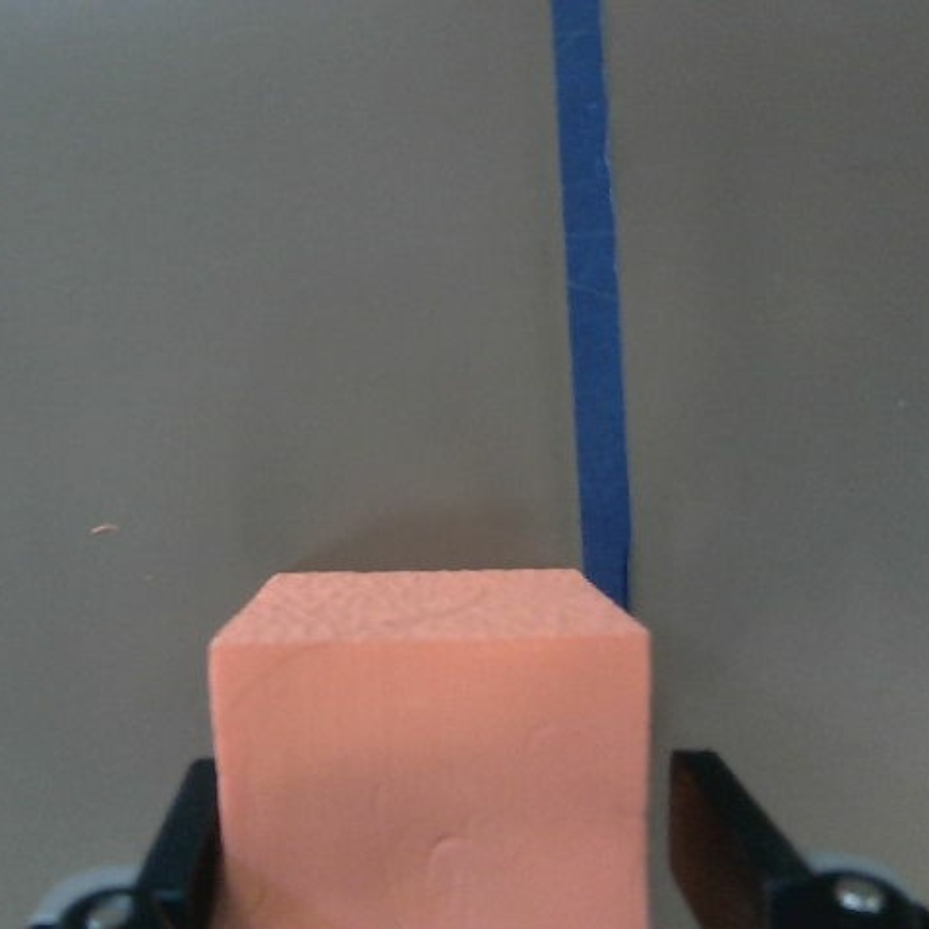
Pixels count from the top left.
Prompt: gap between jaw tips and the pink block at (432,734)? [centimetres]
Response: 5.3

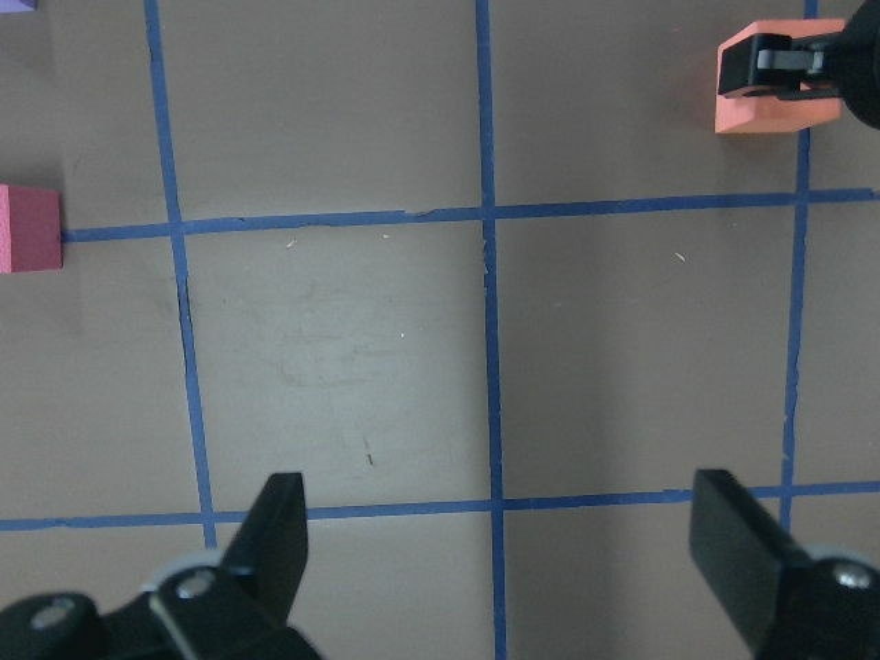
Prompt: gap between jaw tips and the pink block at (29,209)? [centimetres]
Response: 44.4

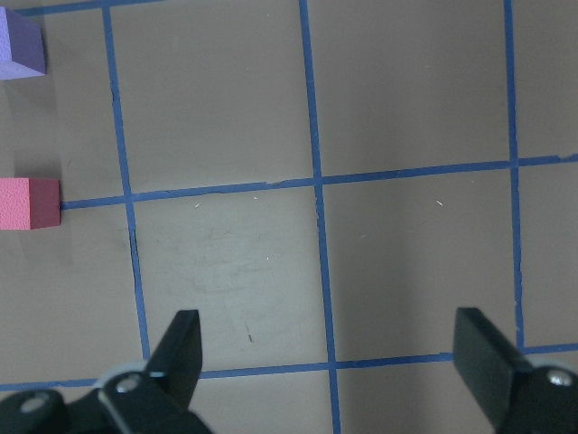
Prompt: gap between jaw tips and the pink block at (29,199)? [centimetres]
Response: 44.9

